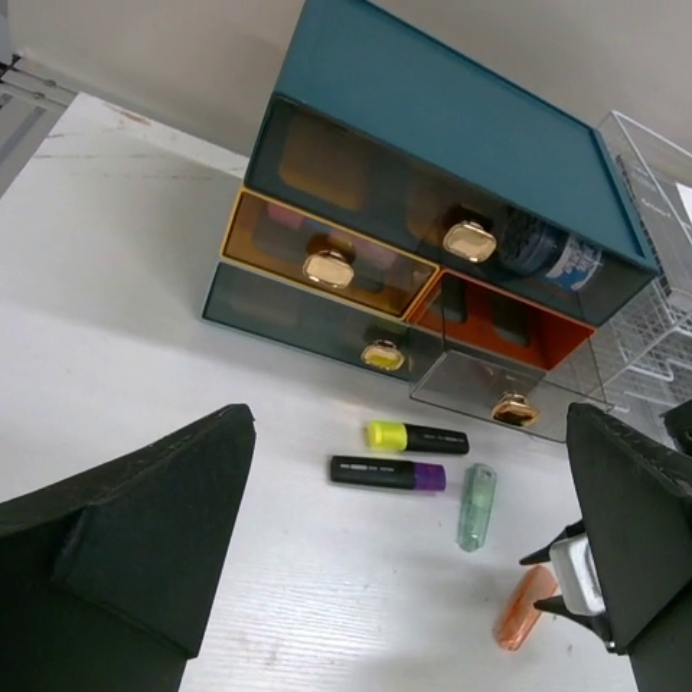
Which way should the orange translucent capsule located at column 537, row 584 be pushed to move it toward the nearest side edge of the photo, left or right?
right

If the left and right halves of the photo were swapped, would the orange translucent capsule located at column 537, row 584 end up in the right half?
no

